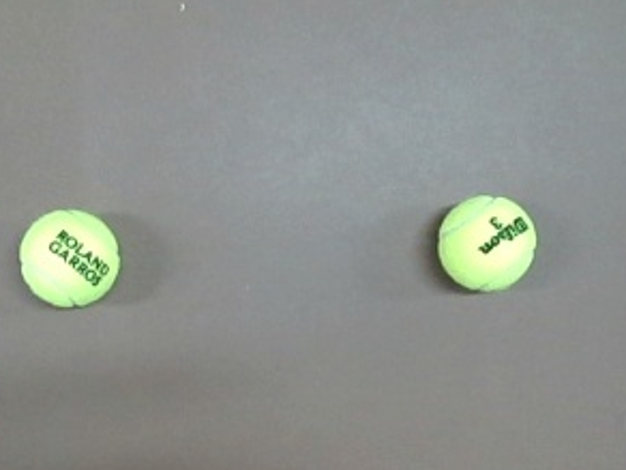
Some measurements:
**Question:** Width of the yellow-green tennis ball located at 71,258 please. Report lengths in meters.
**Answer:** My estimate is 0.066 m.

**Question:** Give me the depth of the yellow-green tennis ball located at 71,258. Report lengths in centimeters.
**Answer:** Roughly 55.7 cm from the viewpoint.

